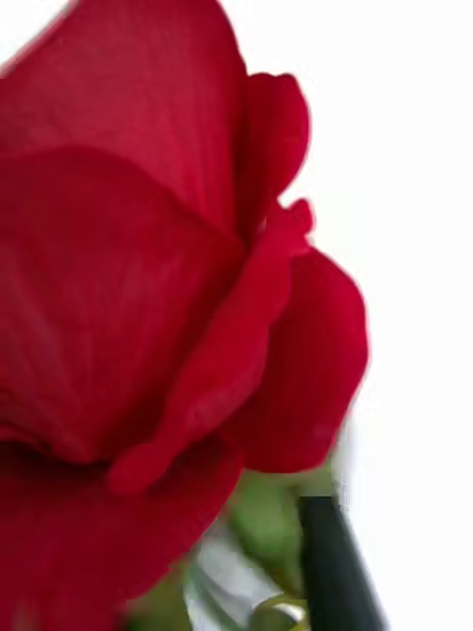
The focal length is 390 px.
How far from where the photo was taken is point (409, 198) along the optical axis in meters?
0.105

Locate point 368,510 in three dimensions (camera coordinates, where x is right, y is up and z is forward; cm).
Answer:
(3.9, -5.5, 10.9)

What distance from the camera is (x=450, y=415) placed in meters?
0.109

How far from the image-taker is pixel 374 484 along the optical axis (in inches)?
4.30

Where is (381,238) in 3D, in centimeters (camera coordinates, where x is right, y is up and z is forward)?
(4.1, 2.1, 10.5)

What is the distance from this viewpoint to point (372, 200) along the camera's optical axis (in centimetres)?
10.4

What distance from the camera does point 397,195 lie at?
0.105m

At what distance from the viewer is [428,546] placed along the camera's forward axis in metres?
0.111

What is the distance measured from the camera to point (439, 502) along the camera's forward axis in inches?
4.34

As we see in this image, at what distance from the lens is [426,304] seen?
0.107 m

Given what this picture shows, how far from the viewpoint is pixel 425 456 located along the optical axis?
0.360 ft
